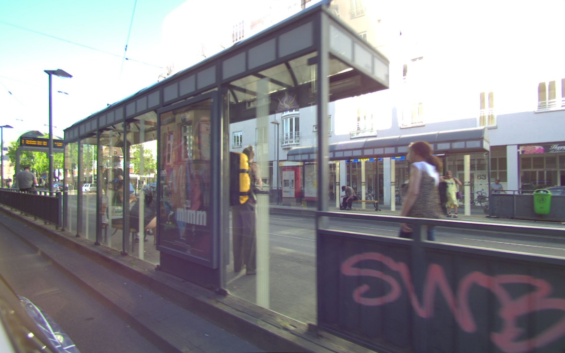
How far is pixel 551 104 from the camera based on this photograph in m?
14.3

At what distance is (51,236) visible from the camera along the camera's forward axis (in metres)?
7.33

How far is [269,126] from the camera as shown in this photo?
2.68 meters

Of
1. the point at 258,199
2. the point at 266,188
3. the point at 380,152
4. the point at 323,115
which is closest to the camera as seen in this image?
the point at 323,115

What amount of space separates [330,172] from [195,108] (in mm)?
1943

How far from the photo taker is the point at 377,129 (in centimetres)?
2004

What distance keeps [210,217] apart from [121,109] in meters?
8.00

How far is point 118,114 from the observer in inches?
200

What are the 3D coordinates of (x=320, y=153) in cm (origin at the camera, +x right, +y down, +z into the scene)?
(33, -16, 229)

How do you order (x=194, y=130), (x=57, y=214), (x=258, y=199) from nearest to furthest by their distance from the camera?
(x=194, y=130) < (x=258, y=199) < (x=57, y=214)

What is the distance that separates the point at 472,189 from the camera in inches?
404

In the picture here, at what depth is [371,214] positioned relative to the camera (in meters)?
10.6

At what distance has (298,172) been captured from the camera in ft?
7.93

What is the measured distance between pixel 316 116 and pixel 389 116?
62.0 feet

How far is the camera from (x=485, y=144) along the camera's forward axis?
8.94 metres

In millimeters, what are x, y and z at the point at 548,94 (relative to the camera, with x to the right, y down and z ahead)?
(13364, -3879, 14506)

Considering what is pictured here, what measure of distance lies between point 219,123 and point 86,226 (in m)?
6.58

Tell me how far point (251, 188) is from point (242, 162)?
1.10 ft

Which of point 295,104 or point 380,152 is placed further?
point 380,152

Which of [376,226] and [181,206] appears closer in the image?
[376,226]

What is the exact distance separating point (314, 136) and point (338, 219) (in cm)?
935

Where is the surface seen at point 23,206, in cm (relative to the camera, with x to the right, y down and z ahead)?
(-943, 113, 1087)
